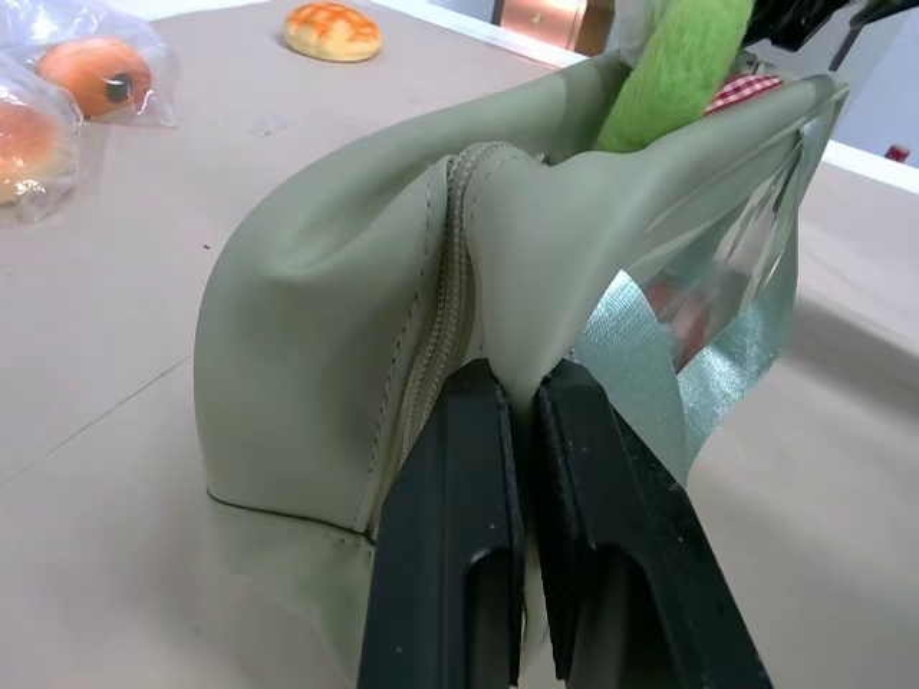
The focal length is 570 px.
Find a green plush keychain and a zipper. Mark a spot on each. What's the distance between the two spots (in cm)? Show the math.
Green plush keychain: pixel (694, 43), depth ≈ 11.8 cm
Zipper: pixel (438, 355), depth ≈ 10.9 cm
Offset across the image ≈ 8.4 cm
Depth offset = 11.8 − 10.9 = 0.9 cm
Distance = √(offset across the image² + depth offset²) = √(8.4² + 0.9²) = 8.4 cm
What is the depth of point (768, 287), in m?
0.20
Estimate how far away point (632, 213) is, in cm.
9.5
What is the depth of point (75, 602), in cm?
17.7
